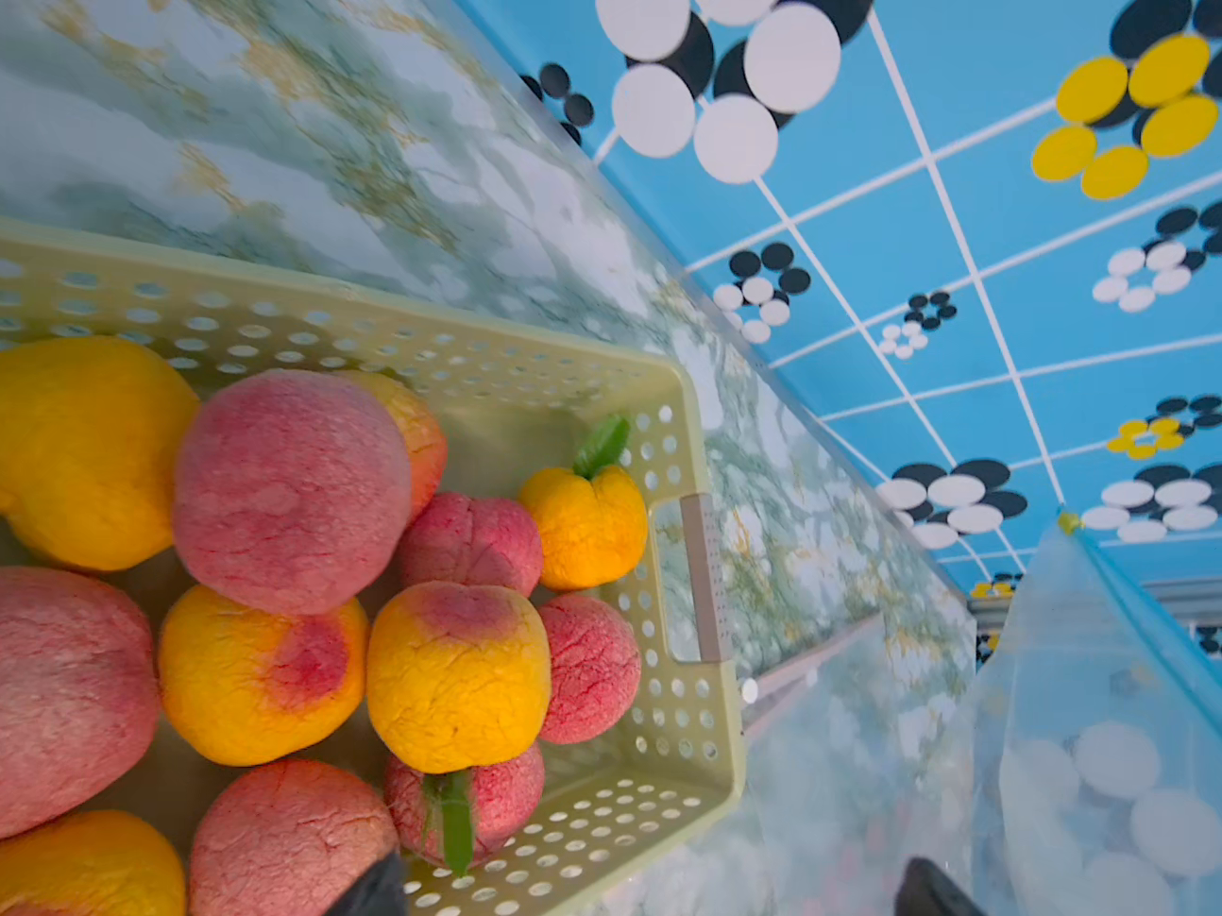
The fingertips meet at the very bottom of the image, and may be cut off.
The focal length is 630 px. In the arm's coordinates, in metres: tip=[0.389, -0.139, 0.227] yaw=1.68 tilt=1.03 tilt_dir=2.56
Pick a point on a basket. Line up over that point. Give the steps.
Basket: pixel (253, 305)
Going straight down, the gripper lands at: (251, 791)
Error right in the image ≈ -0.031 m
Error up in the image ≈ 0.141 m
Image right, in the arm's axes = (cos(yaw), sin(yaw)) = (cos(1.68), sin(1.68)) = (-0.109, 0.994)
Image up, in the arm's axes = (-sin(yaw), cos(yaw)) = (-0.994, -0.109)
Move = error right * image right + error up * image up = -0.031 * (-0.109, 0.994) + 0.141 * (-0.994, -0.109) = (-0.137, -0.046) m
New position = tip + move = (0.389, -0.139) + (-0.137, -0.046) = (0.252, -0.185) m
Distance to move = sqrt((-0.137)^2 + (-0.046)^2) = 0.145 m
Already lined up (within 0.02 m)? 0.145 >= 0.02, so no
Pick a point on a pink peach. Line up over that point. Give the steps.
Pink peach: pixel (282, 864)
Going straight down, the gripper lands at: (251, 791)
Error right in the image ≈ 0.007 m
Error up in the image ≈ -0.020 m
Image right, in the arm's axes = (cos(yaw), sin(yaw)) = (cos(1.68), sin(1.68)) = (-0.109, 0.994)
Image up, in the arm's axes = (-sin(yaw), cos(yaw)) = (-0.994, -0.109)
Move = error right * image right + error up * image up = 0.007 * (-0.109, 0.994) + (-0.020) * (-0.994, -0.109) = (0.019, 0.009) m
New position = tip + move = (0.389, -0.139) + (0.019, 0.009) = (0.408, -0.130) m
Distance to move = sqrt(0.019^2 + 0.009^2) = 0.021 m
Already lined up (within 0.02 m)? 0.021 >= 0.02, so no
